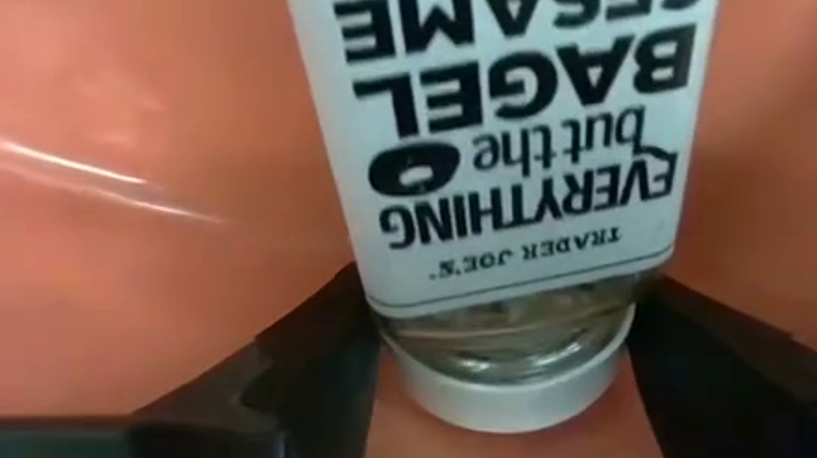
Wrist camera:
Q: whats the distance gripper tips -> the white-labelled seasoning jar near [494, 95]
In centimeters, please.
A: About 5.2cm
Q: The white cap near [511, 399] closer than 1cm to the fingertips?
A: No
